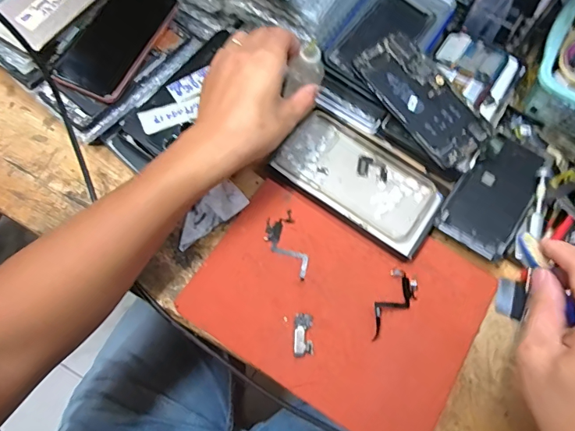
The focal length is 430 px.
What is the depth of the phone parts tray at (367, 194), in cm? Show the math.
Opposite edges: (289, 135), (431, 228)
Physical size across the view ≈ 18.3 cm
Apparent size = √((431 − 289)² + (228 − 135)²) = 170 px
Depth = focal length × physical size ÷ apparent size = 430 × 18.3 ÷ 170 = 46.3 cm
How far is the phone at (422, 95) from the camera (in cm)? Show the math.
Opposite edges: (365, 49), (471, 166)
Physical size across the view ≈ 17.1 cm
Apparent size = √((471 − 365)² + (166 − 49)²) = 158 px
Depth = focal length × physical size ÷ apparent size = 430 × 17.1 ÷ 158 = 46.5 cm
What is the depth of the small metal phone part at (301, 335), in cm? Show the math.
Opposite edges: (303, 313), (303, 357)
Physical size across the view ≈ 4.1 cm
Apparent size = 357 − 313 = 44 px
Depth = focal length × physical size ÷ apparent size = 430 × 4.1 ÷ 44 = 40.1 cm
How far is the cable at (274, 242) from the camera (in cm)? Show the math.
Opposite edges: (278, 218), (302, 281)
Physical size across the view ≈ 6.8 cm
Apparent size = √((302 − 278)² + (281 − 218)²) = 67 px
Depth = focal length × physical size ÷ apparent size = 430 × 6.8 ÷ 67 = 43.6 cm
